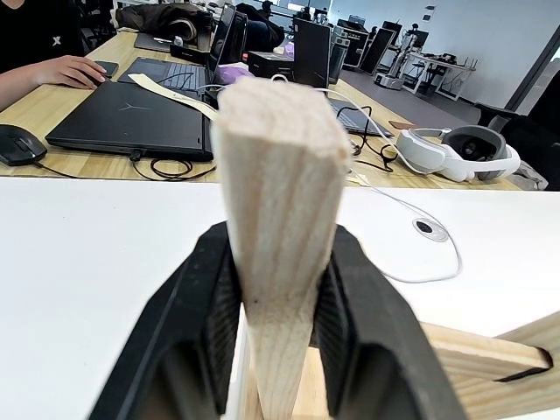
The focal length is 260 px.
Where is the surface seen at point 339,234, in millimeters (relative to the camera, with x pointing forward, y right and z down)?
(76, 18, 5)

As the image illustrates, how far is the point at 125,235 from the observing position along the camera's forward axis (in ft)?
1.065

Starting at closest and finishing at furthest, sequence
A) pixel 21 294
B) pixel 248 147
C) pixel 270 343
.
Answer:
1. pixel 248 147
2. pixel 270 343
3. pixel 21 294

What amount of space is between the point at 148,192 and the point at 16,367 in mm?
248

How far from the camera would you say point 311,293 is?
0.071 metres

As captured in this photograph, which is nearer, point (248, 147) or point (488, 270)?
point (248, 147)

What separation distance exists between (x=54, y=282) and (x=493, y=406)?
1.178ft

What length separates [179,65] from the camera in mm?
1032

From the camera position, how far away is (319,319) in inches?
2.84

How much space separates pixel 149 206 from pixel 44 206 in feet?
0.397

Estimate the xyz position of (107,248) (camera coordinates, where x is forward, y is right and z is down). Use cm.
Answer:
(30.4, -19.5, 3.7)

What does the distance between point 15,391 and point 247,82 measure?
27.7 centimetres

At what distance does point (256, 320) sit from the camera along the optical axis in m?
0.080

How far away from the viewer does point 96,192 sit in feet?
1.226

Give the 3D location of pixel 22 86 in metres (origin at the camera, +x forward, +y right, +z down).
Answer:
(0.626, -0.616, -0.314)

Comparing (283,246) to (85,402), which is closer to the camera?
(283,246)

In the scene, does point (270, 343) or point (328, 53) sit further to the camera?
point (328, 53)

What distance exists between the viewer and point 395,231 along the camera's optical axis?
17.41 inches

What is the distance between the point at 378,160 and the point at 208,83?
0.592m

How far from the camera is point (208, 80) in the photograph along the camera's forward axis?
905mm

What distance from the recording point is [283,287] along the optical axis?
0.230 feet

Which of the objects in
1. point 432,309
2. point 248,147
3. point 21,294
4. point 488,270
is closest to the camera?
point 248,147

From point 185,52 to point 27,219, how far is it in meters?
1.115
